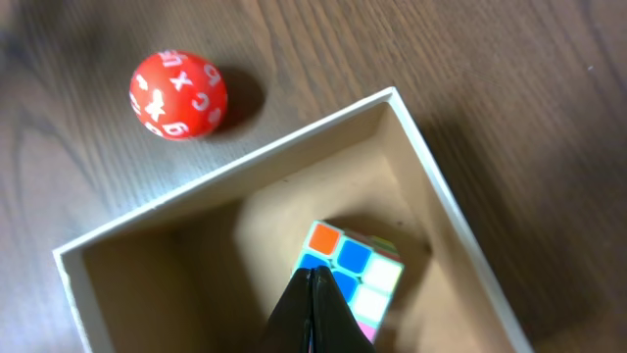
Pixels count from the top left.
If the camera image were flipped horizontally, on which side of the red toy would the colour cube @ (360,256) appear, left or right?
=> left
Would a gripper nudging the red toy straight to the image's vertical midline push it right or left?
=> right
